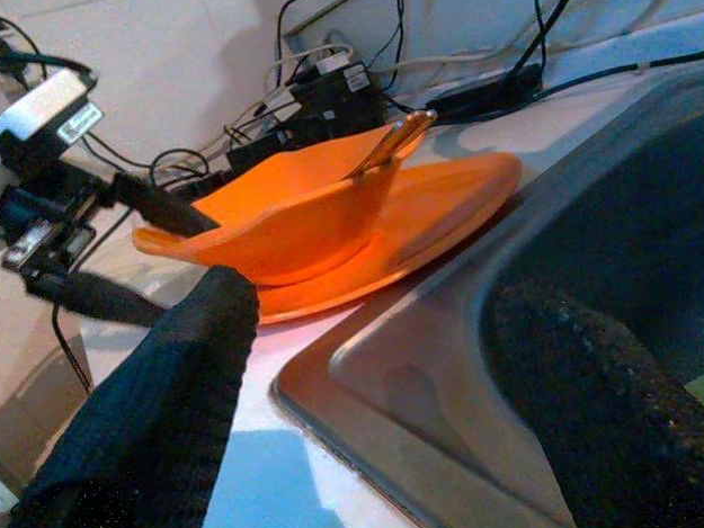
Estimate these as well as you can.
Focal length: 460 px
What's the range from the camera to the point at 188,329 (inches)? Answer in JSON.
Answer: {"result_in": 3}
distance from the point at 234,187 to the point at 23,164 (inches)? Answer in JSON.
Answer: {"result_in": 7}
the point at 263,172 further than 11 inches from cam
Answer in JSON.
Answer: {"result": true}
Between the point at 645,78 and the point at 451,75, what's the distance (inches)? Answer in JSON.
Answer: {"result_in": 10}
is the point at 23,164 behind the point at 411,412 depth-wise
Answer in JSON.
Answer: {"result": true}
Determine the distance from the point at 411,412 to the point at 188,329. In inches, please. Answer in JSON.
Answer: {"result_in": 4}
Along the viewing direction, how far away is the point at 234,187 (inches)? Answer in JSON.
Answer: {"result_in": 14}
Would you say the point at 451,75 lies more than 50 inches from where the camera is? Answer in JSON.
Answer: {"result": false}
